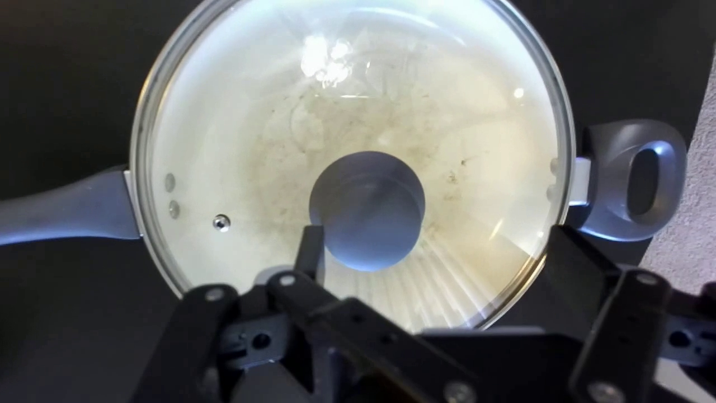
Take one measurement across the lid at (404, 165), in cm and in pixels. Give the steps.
Real span ≈ 27.0 cm
Endpoints: (132, 165), (570, 165)
Apparent span = 570 - 132 = 438 px
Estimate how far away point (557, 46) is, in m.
0.32
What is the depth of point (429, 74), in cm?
29.8
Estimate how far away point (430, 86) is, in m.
0.30
